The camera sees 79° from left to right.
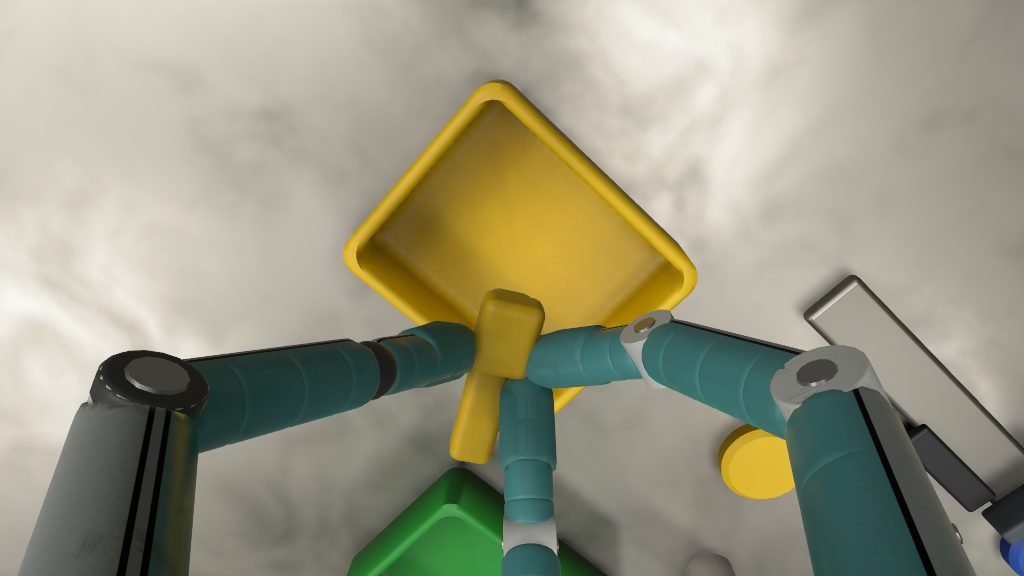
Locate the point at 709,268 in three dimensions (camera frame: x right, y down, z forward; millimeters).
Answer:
(92, -9, 292)

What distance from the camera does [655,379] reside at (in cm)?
13.3

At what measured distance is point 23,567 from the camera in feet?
0.20

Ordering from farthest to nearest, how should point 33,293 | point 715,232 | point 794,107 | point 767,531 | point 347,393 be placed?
1. point 767,531
2. point 33,293
3. point 715,232
4. point 794,107
5. point 347,393

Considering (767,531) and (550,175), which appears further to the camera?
(767,531)

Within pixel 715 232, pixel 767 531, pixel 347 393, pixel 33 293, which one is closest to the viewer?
pixel 347 393

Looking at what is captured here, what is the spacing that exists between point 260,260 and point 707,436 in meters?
0.24

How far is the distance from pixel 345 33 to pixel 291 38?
23mm

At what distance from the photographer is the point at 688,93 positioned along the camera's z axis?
0.27 meters

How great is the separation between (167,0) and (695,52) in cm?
22.0

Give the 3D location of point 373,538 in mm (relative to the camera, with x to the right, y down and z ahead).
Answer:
(-79, 143, 357)

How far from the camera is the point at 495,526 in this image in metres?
0.31

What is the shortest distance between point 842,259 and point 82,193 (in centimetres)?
35.4

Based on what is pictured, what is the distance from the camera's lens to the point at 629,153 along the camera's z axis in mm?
274

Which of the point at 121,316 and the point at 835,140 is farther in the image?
the point at 121,316

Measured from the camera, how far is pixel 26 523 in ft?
1.19

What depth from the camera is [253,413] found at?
0.326 ft

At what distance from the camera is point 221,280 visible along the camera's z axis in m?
0.30

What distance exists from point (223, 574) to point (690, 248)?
1.074ft

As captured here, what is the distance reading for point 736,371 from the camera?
0.345ft

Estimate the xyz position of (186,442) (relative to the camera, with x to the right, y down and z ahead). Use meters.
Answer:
(-0.042, 0.020, 0.081)

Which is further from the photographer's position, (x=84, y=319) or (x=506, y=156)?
(x=84, y=319)

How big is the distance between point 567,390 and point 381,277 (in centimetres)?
9.6
